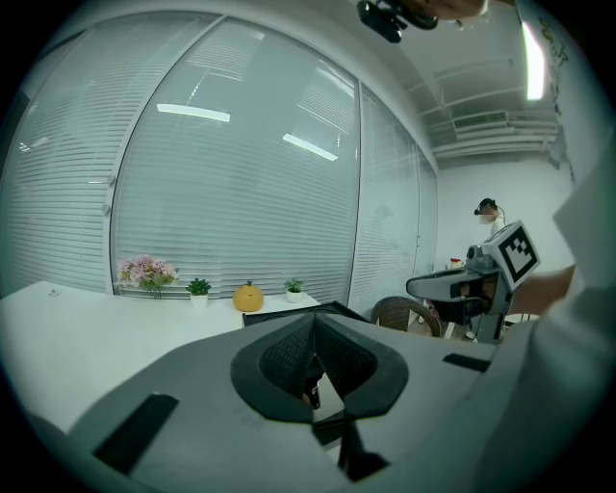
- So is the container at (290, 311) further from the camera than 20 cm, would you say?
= Yes.
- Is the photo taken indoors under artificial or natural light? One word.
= Artificial
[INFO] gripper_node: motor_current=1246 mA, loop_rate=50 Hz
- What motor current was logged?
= 1246 mA
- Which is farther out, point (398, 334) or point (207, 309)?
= point (207, 309)
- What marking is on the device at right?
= A black and white square marker
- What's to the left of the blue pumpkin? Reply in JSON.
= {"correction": "the pumpkin is orange-yellow, not blue", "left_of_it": "a small green potted plant"}
